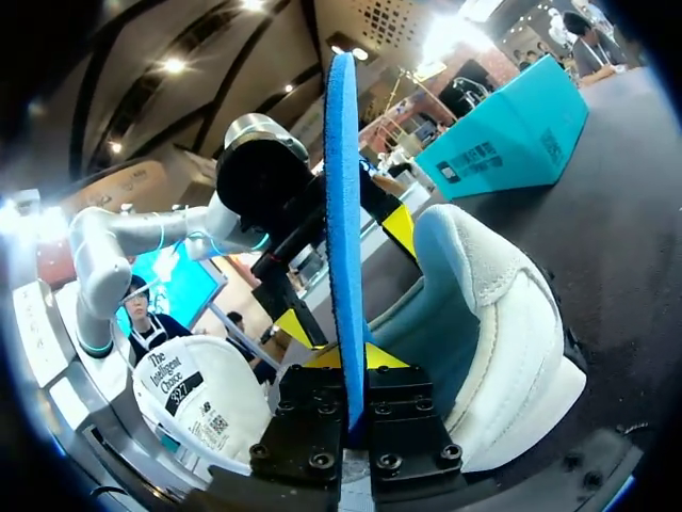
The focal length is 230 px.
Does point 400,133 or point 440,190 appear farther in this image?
point 400,133

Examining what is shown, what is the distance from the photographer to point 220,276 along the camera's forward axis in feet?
4.163

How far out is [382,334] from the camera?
4.66 inches

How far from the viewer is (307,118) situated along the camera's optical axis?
5.567 meters

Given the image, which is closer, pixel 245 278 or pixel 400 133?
pixel 245 278

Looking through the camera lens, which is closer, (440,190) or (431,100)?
(440,190)

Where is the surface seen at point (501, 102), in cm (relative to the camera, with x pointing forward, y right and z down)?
(17.8, 17.7, -19.5)

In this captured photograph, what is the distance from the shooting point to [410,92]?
486.6 cm

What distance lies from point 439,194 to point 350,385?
0.702m

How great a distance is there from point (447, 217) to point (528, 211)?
0.777ft

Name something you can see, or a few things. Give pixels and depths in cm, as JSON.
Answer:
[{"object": "shoe", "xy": [485, 321], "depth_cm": 6.4}]

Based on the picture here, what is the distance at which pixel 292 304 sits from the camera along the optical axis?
167 millimetres

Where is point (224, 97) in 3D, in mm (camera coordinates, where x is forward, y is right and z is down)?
(3430, -3040, -3785)

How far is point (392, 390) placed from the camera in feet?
0.239

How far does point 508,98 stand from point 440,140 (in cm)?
19.5

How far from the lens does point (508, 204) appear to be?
0.902 ft

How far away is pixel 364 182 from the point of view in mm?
157

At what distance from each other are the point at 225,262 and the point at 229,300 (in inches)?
40.73
